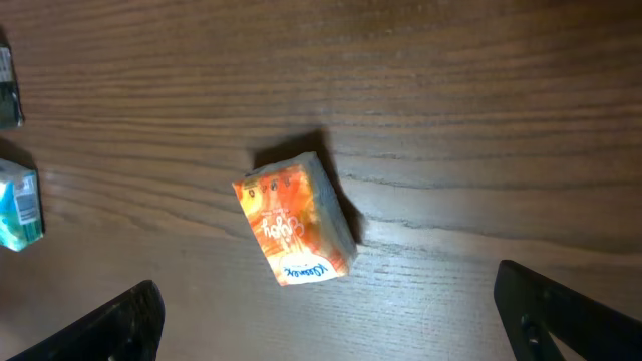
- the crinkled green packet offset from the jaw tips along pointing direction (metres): 0.171
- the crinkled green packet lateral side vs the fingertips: left
